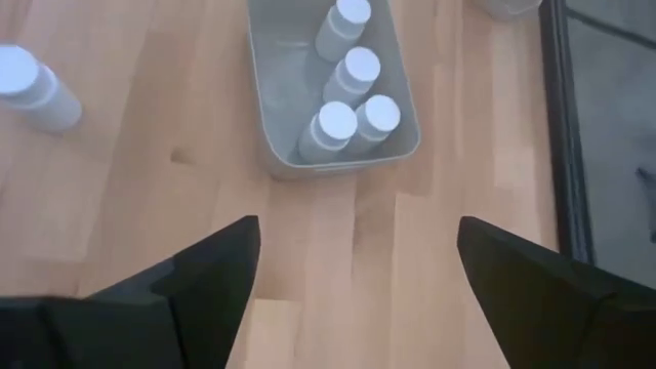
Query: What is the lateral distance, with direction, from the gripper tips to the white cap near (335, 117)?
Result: left 0.005 meters
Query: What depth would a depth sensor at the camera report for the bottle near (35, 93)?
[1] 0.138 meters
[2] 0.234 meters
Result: [2] 0.234 meters
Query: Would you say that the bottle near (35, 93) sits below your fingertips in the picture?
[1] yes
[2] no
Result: [2] no
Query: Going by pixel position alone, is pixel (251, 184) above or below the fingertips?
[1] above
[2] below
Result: [1] above
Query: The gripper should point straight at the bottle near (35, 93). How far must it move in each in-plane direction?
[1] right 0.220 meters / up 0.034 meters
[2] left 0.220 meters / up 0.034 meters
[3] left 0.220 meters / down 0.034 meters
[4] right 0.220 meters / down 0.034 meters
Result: [2] left 0.220 meters / up 0.034 meters
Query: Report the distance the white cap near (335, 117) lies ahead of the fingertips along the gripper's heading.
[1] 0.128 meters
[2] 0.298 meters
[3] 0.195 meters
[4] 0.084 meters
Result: [3] 0.195 meters
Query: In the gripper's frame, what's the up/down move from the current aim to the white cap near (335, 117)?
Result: up 0.009 meters
